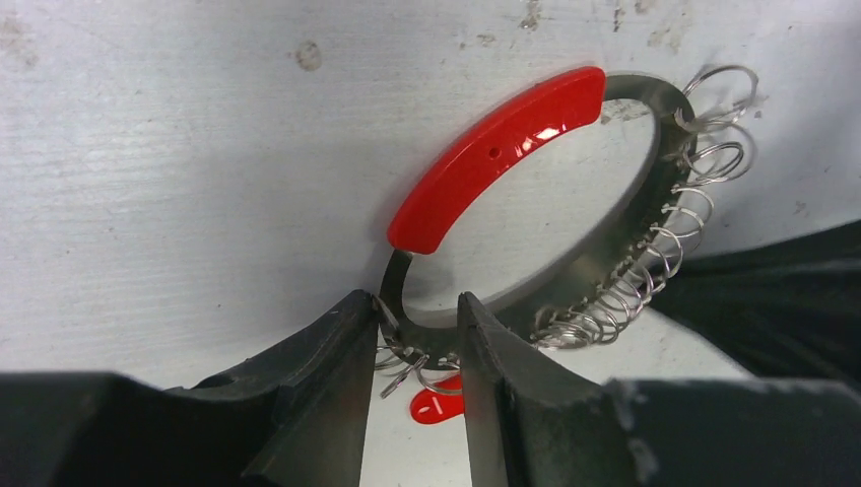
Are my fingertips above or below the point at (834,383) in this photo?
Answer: above
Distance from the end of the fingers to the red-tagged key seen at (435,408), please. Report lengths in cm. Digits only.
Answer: 6.8
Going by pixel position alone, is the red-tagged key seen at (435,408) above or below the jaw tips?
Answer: below
